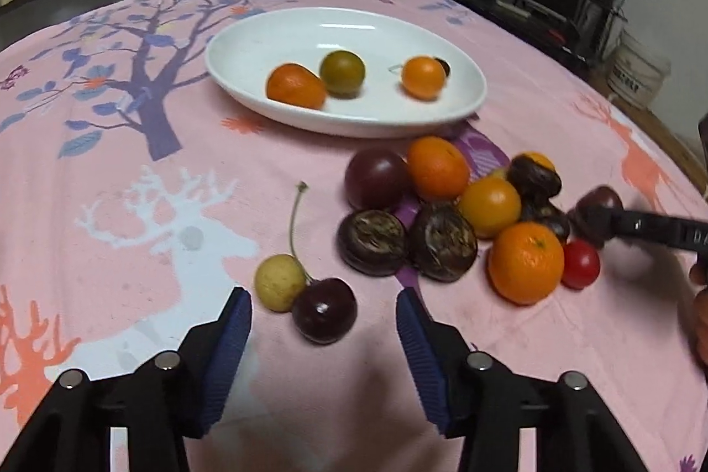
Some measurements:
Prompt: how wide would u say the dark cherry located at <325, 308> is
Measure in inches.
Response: The width across the dark cherry located at <325, 308> works out to 1 inch.

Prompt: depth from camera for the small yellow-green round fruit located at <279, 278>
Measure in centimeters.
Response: Looking through the camera, the small yellow-green round fruit located at <279, 278> is about 15 centimeters away.

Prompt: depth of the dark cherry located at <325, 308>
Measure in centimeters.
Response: The dark cherry located at <325, 308> has a depth from the camera of 14 centimeters.

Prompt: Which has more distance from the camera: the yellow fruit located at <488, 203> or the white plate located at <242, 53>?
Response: For the white plate located at <242, 53> versus the yellow fruit located at <488, 203>, the deeper object is the white plate.

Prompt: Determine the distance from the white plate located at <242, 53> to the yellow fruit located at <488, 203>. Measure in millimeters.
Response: In the real scene, the white plate located at <242, 53> and the yellow fruit located at <488, 203> are separated by 261 millimeters, point to point.

